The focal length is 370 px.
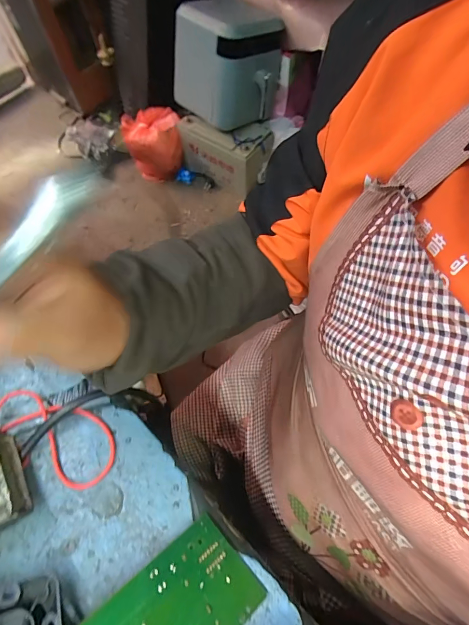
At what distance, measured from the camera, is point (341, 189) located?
0.765ft

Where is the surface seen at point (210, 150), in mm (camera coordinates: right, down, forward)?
(-96, -637, 1456)

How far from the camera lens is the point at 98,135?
1770 millimetres

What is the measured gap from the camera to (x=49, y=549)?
285 millimetres

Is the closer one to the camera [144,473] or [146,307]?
[146,307]

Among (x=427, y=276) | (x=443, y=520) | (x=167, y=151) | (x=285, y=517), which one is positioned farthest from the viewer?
(x=167, y=151)

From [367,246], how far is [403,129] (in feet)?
0.212

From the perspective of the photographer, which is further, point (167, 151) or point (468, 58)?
point (167, 151)

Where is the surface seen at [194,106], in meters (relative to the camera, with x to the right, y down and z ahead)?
(-0.190, -0.981, 1.768)

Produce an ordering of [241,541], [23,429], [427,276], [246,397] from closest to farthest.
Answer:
[427,276] < [241,541] < [23,429] < [246,397]

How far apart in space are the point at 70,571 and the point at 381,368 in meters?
0.273

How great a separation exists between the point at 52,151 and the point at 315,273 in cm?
184.8

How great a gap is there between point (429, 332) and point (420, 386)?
0.026 metres

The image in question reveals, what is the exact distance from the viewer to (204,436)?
1.911ft

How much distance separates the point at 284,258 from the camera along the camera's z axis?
1.103ft

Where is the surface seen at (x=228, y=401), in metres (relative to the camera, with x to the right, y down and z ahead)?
(-0.009, 0.141, 0.585)

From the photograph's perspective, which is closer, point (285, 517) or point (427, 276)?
point (427, 276)

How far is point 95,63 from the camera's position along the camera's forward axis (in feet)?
5.040

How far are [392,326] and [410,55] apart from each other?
139mm

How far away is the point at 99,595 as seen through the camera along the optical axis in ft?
0.885

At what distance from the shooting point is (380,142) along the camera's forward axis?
8.12 inches

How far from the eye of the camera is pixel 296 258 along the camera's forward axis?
331 millimetres

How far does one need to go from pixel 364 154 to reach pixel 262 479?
0.353 m
